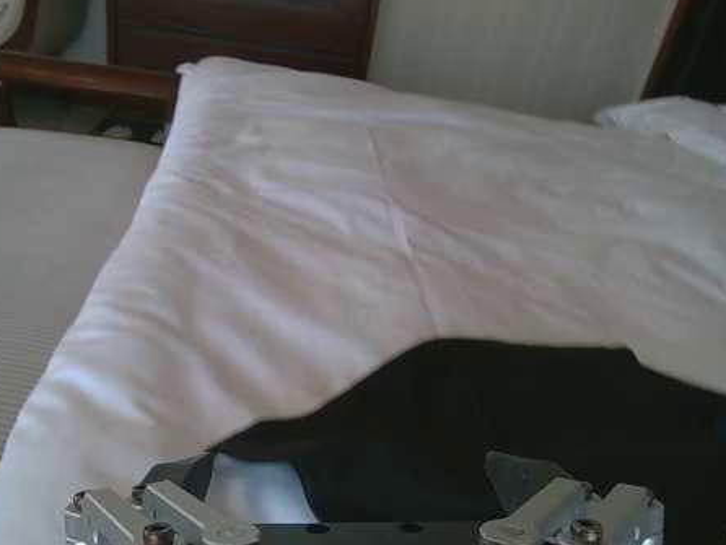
What distance separates the spot at pixel <650, 358> from the spot at pixel <181, 288>?
Options: 266 mm | 419 mm | 169 mm | 108 mm
Answer: 419 mm
the spot at pixel <80, 453> further from lens than the spot at pixel <181, 288>
Options: No | Yes
Answer: No
Camera distance of the spot at pixel <650, 358>?
Options: 232 mm | 925 mm | 583 mm | 368 mm
Answer: 583 mm
The spot at pixel <215, 78> — depth?
Options: 4244 mm | 1328 mm | 2374 mm | 7588 mm
Answer: 1328 mm
What's the distance to the spot at pixel <111, 282> from the camera position?
Options: 1218 mm | 2677 mm | 554 mm | 252 mm
Answer: 554 mm
Need depth of the spot at pixel <401, 212> from the camera.
Options: 782 mm | 1654 mm
Answer: 782 mm
Quick check: how far is the spot at pixel <80, 453> from the spot at pixel <215, 78>?
Options: 1589 mm | 1101 mm
Answer: 1101 mm
